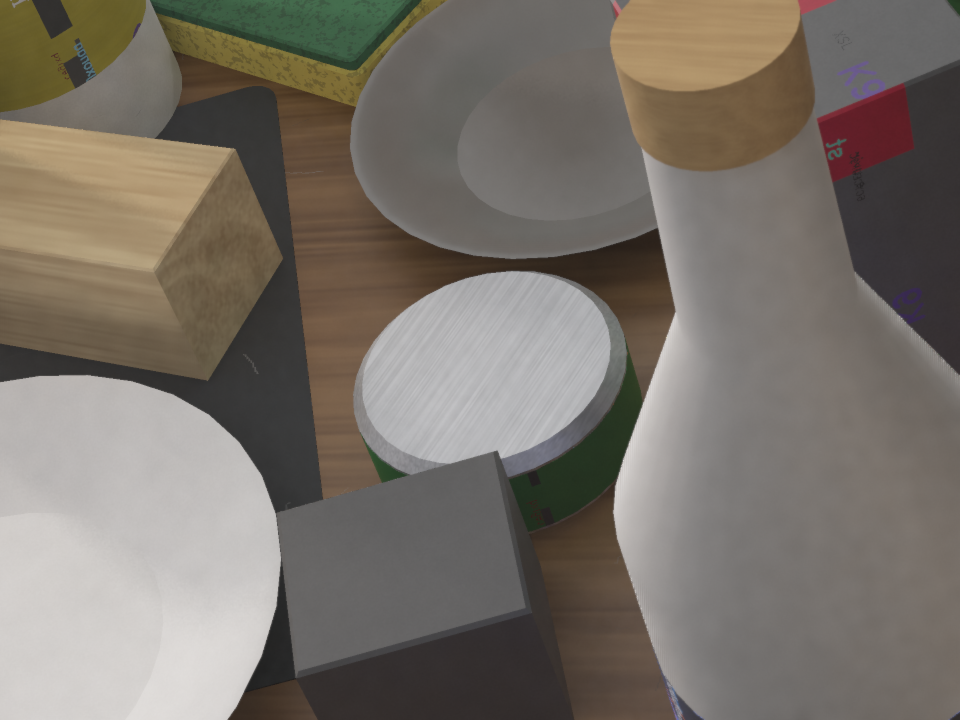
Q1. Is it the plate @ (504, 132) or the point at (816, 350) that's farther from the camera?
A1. Looking at the plate @ (504, 132) and the point at (816, 350), the one further back is the plate @ (504, 132).

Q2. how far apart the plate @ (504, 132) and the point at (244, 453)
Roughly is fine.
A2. The distance of the plate @ (504, 132) from the point at (244, 453) is about 0.17 m.

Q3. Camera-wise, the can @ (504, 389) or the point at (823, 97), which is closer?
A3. When the can @ (504, 389) and the point at (823, 97) are compared by distance to the camera, the closer is the point at (823, 97).

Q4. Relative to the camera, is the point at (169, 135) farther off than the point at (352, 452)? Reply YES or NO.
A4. YES

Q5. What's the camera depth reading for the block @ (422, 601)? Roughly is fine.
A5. From the viewpoint of this photo, the block @ (422, 601) is 0.62 m away.

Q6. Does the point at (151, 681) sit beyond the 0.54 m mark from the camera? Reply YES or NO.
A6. YES

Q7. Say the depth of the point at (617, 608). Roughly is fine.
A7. The estimated depth of the point at (617, 608) from the camera is 0.67 m.

